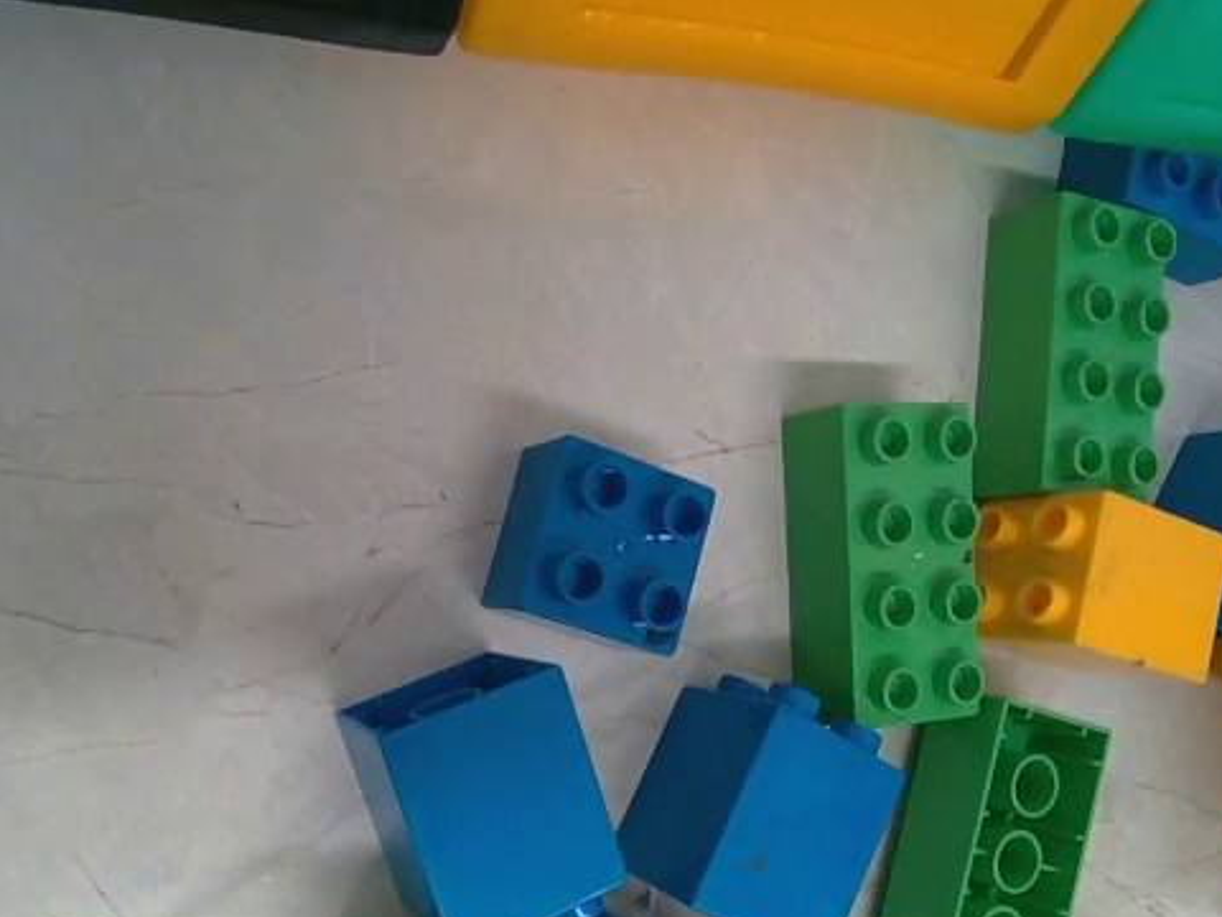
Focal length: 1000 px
- To place a cup beside the blue cube at [599, 543] on the side away from the green brick at [877, 472], should it go right or left of the blue cube at [599, 543] in the image?
- Left
- After turning the image a quarter turn clockwise, would the yellow brick at [1103, 574] sit below or above the blue cube at [599, 543]?
- Below
- After a 90-degree counterclockwise rotation of the image, is the green brick at [877, 472] positioned below or above the yellow brick at [1103, 574]?
- Below
